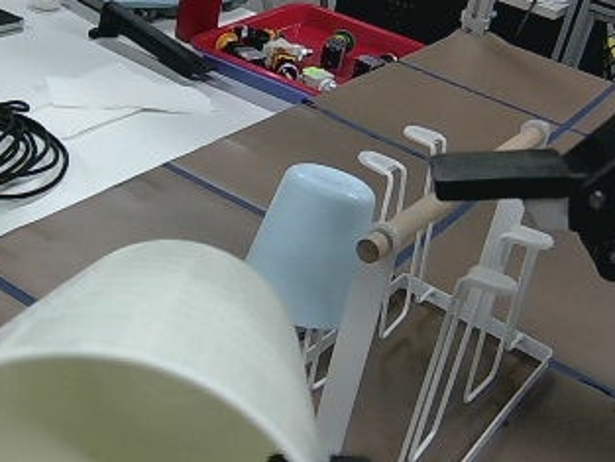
**Question:** Do you think the point at (120, 30) or the point at (604, 179) is closer to the camera? Tell me briefly.
**Answer:** The point at (604, 179), by the look of it.

**Question:** Looking at this photo, what's the depth of the point at (336, 185)? Tell me briefly.
**Answer:** 538 millimeters from the camera.

**Question:** Which object has the greater depth, the point at (146, 443) or the point at (54, 183)? Answer in a sentence.
**Answer:** That would be the point at (54, 183).

**Question:** Does the point at (388, 447) sit beyond the 1000 millimeters mark from the camera?
**Answer:** No.

